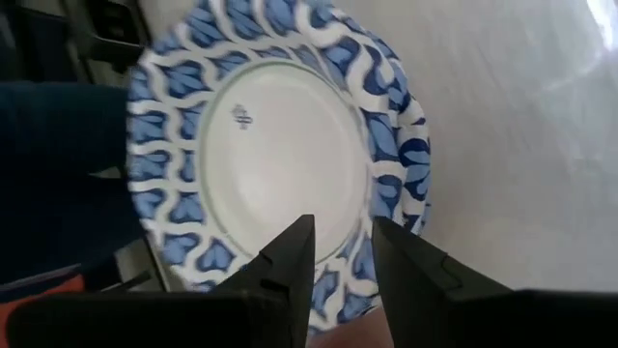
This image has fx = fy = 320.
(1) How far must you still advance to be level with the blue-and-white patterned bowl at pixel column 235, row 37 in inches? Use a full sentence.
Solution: Looking down the gripper's axis, the fingertips are behind the blue-and-white patterned bowl at pixel column 235, row 37 by 3.5 in.
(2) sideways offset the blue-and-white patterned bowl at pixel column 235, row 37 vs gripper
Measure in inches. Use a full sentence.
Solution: Laterally, the blue-and-white patterned bowl at pixel column 235, row 37 lies away from the gripper tips by 2.1 in to the left.
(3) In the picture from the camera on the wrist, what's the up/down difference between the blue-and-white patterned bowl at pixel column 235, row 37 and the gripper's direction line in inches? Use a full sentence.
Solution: Aligning the fingers with the blue-and-white patterned bowl at pixel column 235, row 37, as seen in the wrist camera, takes a vertical move of 2.6 in up.
